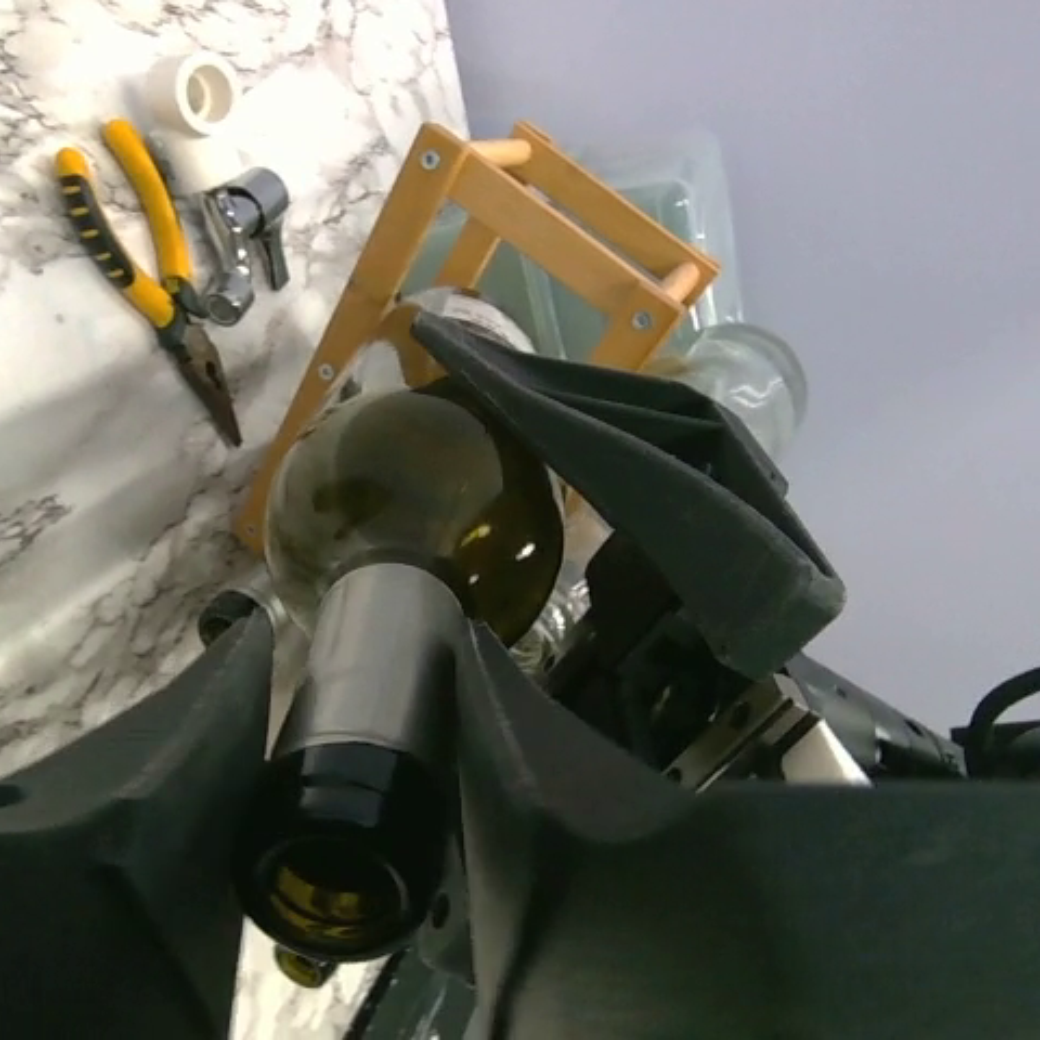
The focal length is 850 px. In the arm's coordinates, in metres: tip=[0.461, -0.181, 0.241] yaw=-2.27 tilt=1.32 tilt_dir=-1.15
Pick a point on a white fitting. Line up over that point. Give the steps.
White fitting: at (191, 92)
Going straight down, the gripper lands at: (360, 638)
Gap right in the image: about 0.123 m, ignoring height (the point only appears left of the landing spot because of the viewpoint)
Gap up in the image: about 0.261 m
Image right, in the arm's axes = (cos(yaw), sin(yaw)) = (cos(-2.27), sin(-2.27)) = (-0.644, -0.765)
Image up, in the arm's axes = (-sin(yaw), cos(yaw)) = (0.765, -0.644)
Move = gap right * image right + gap up * image up = 0.123 * (-0.644, -0.765) + 0.261 * (0.765, -0.644) = (0.120, -0.262) m
Goal = tip + move = (0.461, -0.181) + (0.120, -0.262) = (0.581, -0.443) m
Length of the move = sqrt(0.120^2 + (-0.262)^2) = 0.288 m
Already lined up (within 0.02 m)? 0.288 >= 0.02, so no
